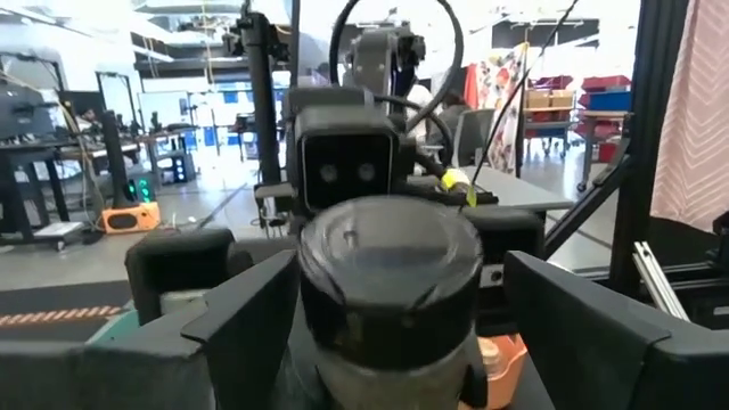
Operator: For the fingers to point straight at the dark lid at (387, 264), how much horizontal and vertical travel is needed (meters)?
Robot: left by 0.005 metres and up by 0.013 metres
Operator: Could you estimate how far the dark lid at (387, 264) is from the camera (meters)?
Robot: roughly 0.088 metres
